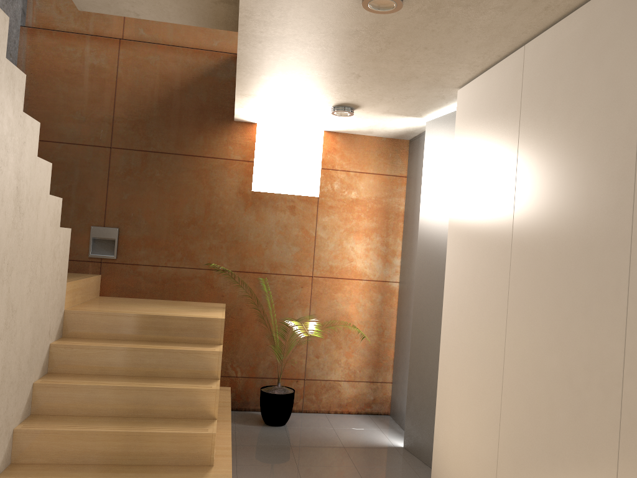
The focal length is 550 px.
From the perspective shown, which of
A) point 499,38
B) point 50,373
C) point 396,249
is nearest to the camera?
point 499,38

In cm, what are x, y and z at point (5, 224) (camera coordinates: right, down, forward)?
(-147, -7, 258)

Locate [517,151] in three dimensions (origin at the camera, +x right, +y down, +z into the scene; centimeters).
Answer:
(97, -42, 267)

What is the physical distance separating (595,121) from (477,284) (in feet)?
3.74

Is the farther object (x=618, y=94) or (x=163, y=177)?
(x=163, y=177)

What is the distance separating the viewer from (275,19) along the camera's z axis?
2.65 metres

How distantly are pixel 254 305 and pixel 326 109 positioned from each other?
1.80 metres

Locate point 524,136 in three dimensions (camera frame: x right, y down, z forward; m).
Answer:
(0.98, -0.49, 2.62)

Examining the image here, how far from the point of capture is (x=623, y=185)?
193cm

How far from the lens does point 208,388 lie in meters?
3.32

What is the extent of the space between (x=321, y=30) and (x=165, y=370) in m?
2.25

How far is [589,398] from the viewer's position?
6.63ft

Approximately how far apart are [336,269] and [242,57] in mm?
2279

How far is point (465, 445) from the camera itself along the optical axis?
2981mm

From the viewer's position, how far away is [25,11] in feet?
15.3

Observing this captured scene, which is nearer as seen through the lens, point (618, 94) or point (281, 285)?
point (618, 94)

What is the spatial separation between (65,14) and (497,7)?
12.7 feet

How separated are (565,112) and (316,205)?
2845 mm

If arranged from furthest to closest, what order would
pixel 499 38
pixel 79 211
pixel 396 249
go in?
pixel 396 249 > pixel 79 211 > pixel 499 38

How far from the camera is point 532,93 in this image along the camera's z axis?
258 cm

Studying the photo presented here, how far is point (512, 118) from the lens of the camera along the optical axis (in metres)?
2.75

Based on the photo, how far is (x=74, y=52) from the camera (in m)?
4.63

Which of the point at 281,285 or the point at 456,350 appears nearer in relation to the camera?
the point at 456,350
